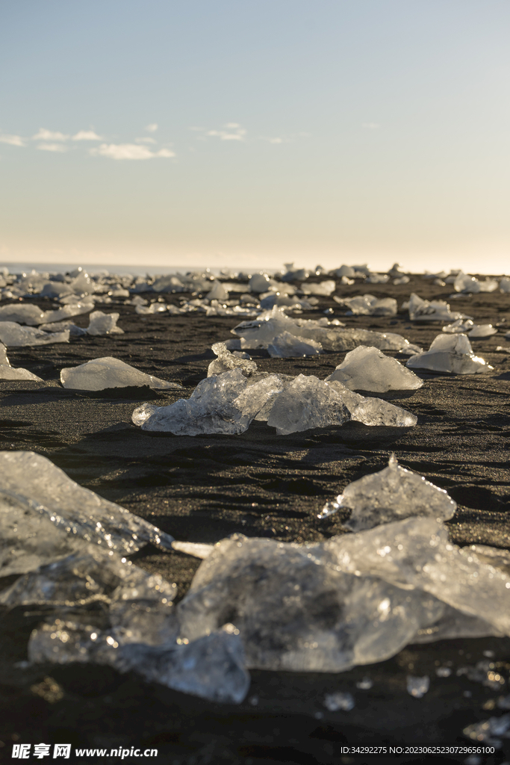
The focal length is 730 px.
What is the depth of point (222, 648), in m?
1.225
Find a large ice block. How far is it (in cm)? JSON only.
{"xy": [109, 376], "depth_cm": 264.3}
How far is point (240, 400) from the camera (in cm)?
224.6
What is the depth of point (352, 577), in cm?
131.2
